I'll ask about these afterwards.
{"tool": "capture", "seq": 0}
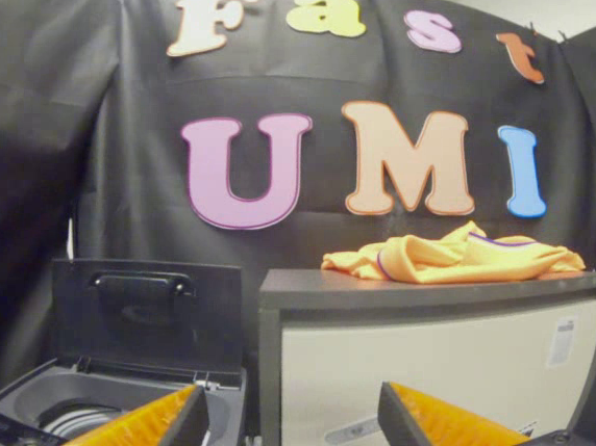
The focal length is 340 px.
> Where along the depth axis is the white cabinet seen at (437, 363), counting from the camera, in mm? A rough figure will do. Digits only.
222
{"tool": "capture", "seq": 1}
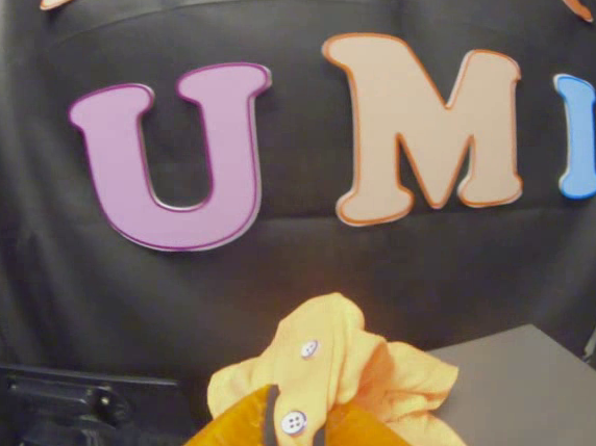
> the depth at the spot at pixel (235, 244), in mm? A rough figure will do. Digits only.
499
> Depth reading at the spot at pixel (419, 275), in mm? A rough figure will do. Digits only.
539
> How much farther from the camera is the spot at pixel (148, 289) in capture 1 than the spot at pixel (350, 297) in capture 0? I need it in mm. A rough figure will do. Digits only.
294
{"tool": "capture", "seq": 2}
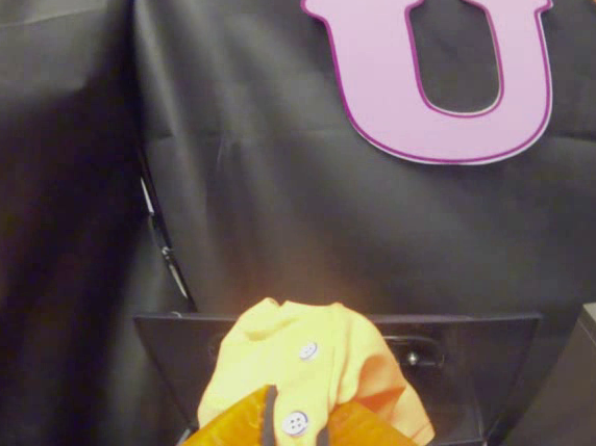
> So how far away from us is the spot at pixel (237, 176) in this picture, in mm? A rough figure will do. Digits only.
432
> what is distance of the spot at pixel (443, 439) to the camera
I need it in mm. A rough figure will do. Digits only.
264
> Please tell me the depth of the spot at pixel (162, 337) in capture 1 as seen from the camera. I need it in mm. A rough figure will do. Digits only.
531
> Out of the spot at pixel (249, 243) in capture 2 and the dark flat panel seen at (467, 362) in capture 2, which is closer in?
dark flat panel seen at (467, 362) in capture 2
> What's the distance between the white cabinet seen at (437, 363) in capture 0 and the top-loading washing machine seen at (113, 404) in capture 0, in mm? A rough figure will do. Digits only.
529
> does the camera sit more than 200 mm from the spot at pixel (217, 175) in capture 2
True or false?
True.
